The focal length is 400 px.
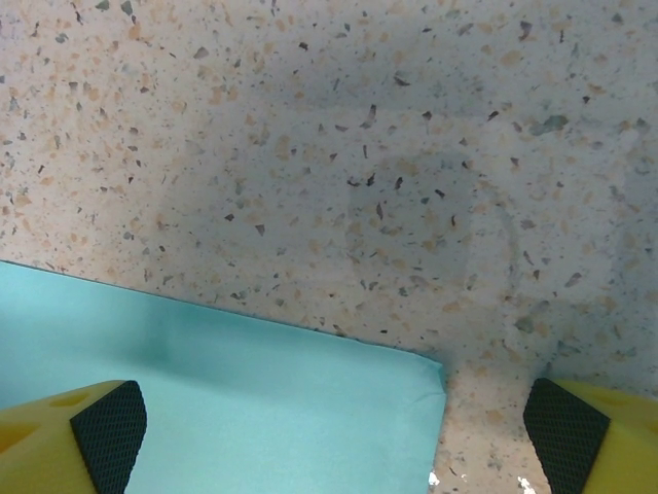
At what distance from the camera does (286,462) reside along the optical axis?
106mm

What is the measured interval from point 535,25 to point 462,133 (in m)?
0.03

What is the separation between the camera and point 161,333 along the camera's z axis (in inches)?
4.27

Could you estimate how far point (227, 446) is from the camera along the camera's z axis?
0.357 feet

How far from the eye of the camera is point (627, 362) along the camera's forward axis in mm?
88

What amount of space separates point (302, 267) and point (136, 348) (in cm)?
5.3

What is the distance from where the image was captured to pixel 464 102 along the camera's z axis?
0.09m

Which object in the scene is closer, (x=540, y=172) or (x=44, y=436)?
(x=44, y=436)

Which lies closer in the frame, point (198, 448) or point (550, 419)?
point (550, 419)

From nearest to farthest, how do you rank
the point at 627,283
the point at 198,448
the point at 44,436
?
the point at 44,436 < the point at 627,283 < the point at 198,448

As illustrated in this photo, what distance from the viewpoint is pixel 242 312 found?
10.4 cm

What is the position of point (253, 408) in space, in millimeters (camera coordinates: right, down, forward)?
(-20, 41, 106)

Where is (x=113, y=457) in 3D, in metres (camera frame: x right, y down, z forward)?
(-0.045, 0.043, 0.082)

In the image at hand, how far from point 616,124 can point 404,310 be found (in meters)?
0.06

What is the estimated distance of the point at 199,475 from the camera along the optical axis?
0.366 feet

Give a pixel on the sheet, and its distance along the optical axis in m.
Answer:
(257, 401), 0.106 m

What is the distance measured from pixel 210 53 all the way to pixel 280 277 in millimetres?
57

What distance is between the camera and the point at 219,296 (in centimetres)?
10.4
